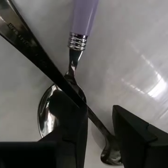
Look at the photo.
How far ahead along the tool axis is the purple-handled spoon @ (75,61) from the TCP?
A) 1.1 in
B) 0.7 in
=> B) 0.7 in
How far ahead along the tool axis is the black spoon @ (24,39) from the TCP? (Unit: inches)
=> 0.3 in
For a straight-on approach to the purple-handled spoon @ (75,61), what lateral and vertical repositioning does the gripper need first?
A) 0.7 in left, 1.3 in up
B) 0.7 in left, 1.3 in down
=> A) 0.7 in left, 1.3 in up
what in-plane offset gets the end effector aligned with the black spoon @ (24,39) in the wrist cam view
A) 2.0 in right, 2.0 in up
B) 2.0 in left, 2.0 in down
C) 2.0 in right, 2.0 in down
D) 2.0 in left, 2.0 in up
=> D) 2.0 in left, 2.0 in up
